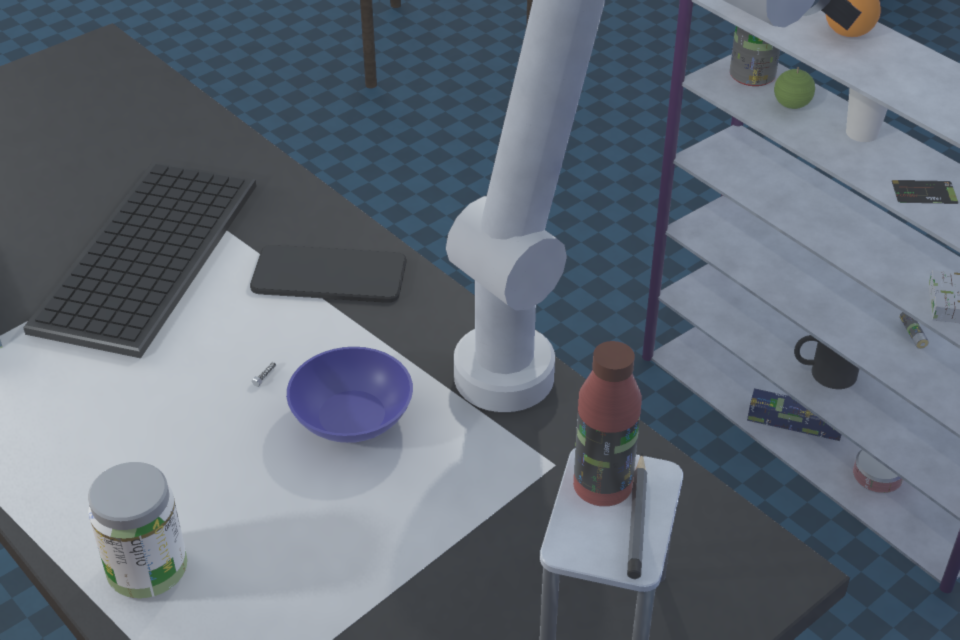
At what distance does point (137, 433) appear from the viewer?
1.347 m

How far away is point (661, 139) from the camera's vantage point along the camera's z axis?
3.190 metres

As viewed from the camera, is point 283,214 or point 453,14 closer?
point 283,214

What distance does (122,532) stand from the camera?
1.143 meters

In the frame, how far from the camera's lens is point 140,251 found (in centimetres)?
152.8

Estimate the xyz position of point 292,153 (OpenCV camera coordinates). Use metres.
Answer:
(-0.418, -0.372, 3.150)

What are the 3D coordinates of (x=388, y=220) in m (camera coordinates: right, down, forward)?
(-0.192, -0.209, 2.969)

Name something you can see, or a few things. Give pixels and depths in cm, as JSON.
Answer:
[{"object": "jar", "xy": [137, 530], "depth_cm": 114.4}, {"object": "bottle", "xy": [607, 427], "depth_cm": 104.6}]

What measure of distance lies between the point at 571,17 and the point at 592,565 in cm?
43.9

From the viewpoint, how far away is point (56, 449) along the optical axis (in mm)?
1331

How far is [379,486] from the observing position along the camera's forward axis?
4.255 ft

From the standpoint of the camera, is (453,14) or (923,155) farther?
(453,14)

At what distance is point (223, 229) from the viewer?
5.135 feet

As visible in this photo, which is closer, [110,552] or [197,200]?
[110,552]

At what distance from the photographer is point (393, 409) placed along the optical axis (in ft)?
4.448

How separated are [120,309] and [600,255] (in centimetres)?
156.1

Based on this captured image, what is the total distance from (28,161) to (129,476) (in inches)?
25.63

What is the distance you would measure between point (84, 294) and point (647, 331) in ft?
4.408
